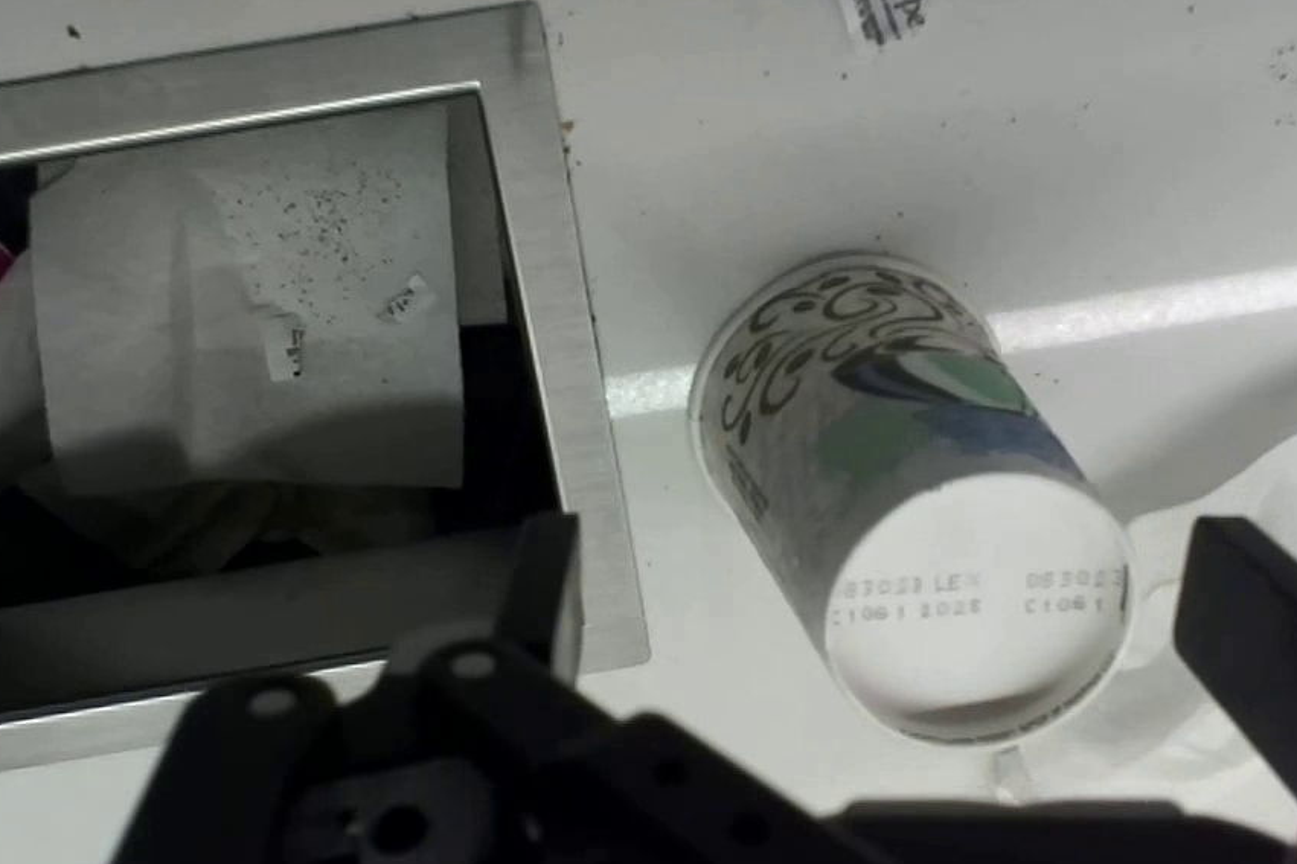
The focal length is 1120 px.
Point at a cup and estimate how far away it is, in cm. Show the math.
Location: (904, 451)
Endpoints: (778, 590), (1041, 415)
Apparent size = √((1041 − 778)² + (590 − 415)²) = 316 px
Actual size ≈ 6.3 cm
Distance = focal length × actual size ÷ apparent size = 1120 × 6.3 ÷ 316 = 22.3 cm
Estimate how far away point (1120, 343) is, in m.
0.314
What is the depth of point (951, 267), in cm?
30.2
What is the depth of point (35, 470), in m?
0.482
